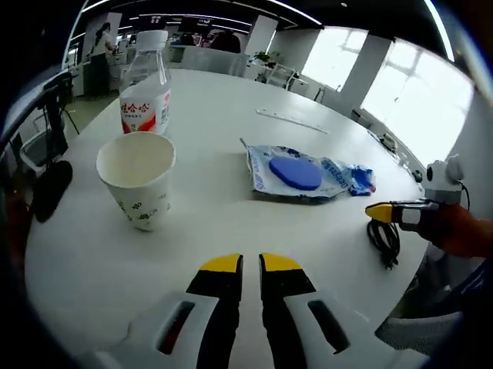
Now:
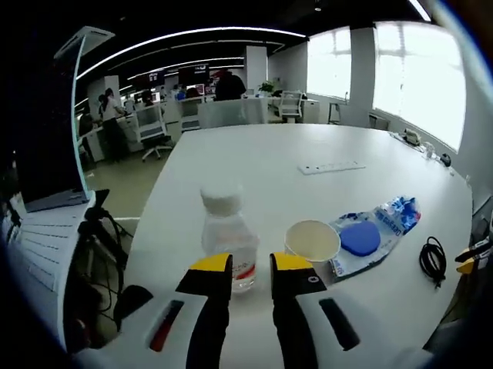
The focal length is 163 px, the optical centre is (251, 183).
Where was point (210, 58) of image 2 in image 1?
[218, 16]
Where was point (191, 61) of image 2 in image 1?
[198, 15]
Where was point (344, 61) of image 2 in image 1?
[349, 57]
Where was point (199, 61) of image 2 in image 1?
[206, 16]
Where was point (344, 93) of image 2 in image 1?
[337, 85]
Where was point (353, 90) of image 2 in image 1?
[346, 85]
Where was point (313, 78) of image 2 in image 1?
[312, 63]
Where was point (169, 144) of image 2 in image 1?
hidden
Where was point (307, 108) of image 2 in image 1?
[295, 86]
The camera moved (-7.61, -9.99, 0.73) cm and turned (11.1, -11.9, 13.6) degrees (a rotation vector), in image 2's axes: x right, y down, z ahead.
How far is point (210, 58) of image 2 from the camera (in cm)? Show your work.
Same point in image 1: (218, 16)
Lens distortion: too large to triangulate
Estimated depth ≈ 433.7 cm
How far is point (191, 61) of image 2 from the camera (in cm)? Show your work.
Same point in image 1: (198, 15)
Lens distortion: too large to triangulate
Estimated depth ≈ 416.8 cm
